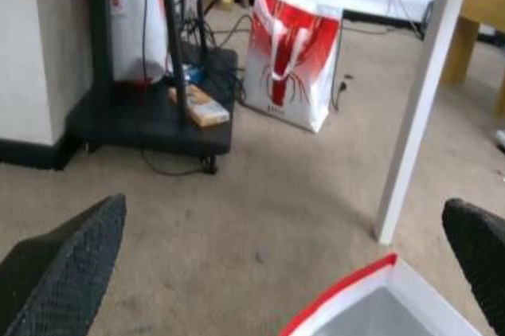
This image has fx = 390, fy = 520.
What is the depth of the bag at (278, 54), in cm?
126.6
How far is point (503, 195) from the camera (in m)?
1.166
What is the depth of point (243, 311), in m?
0.703
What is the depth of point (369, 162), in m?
1.206
